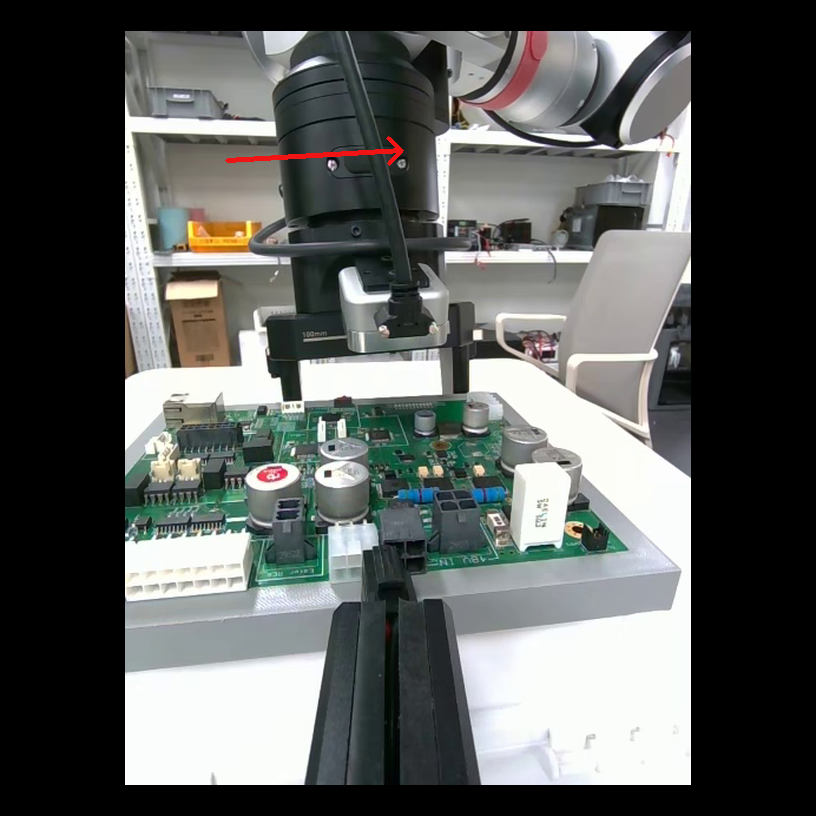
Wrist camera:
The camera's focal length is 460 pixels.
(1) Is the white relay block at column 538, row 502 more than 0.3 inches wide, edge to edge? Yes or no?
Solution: Yes.
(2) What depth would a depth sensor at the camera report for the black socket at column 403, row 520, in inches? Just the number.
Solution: 6
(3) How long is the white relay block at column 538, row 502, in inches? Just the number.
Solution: 1
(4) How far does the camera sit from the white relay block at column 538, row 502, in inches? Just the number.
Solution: 6
